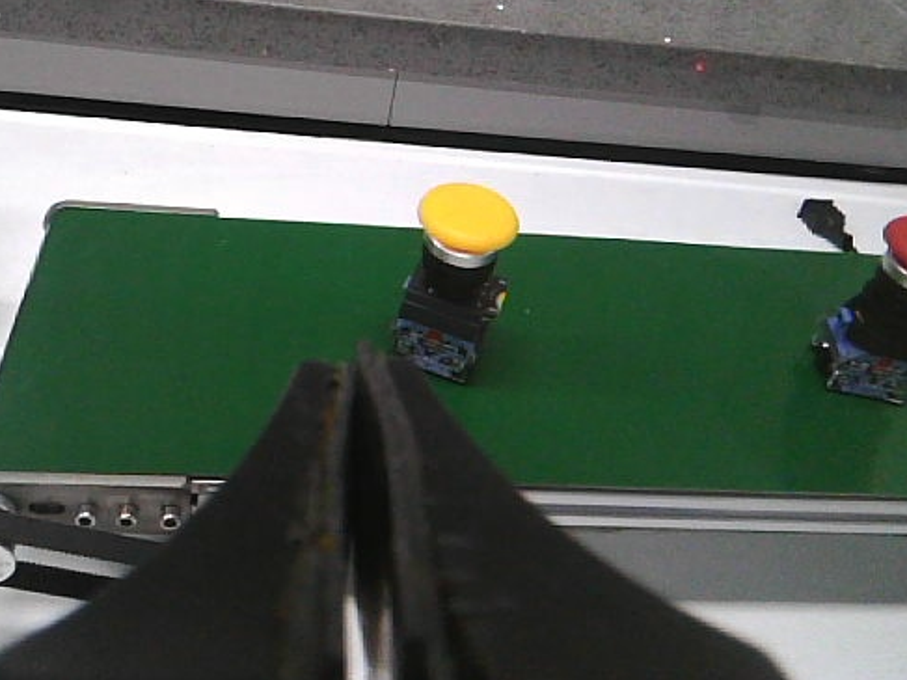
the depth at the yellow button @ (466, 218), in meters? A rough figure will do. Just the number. 0.34
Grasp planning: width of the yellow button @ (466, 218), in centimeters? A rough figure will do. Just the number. 4
